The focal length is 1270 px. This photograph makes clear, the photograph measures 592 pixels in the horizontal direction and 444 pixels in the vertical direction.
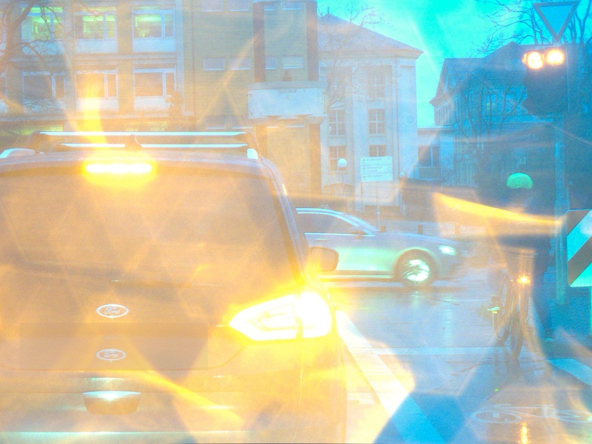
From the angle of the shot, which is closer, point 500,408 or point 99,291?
point 99,291

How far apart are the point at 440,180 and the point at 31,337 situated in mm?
8407

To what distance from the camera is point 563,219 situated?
12525 millimetres

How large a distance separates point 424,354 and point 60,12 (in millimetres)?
4979

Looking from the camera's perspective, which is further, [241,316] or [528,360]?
[528,360]

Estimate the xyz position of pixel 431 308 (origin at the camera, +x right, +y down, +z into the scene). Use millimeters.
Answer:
(1359, 858, 12700)

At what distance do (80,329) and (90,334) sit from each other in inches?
1.7

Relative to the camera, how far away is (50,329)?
4.67 m

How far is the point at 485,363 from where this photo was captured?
1250cm

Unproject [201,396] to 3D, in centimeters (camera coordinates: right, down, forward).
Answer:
(-35, 64, 470)

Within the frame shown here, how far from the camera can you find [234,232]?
15.5 ft

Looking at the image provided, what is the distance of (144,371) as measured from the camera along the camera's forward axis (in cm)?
472

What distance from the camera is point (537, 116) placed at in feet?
40.9

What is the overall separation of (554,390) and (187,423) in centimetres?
828

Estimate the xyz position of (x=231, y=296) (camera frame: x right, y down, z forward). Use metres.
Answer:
(-0.24, 0.28, 4.74)

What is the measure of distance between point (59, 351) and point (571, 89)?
870 cm

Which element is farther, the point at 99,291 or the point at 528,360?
the point at 528,360

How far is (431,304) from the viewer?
12.7 m

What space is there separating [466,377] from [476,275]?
40.0 inches

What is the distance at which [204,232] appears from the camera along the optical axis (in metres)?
4.82

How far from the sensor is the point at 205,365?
471 cm
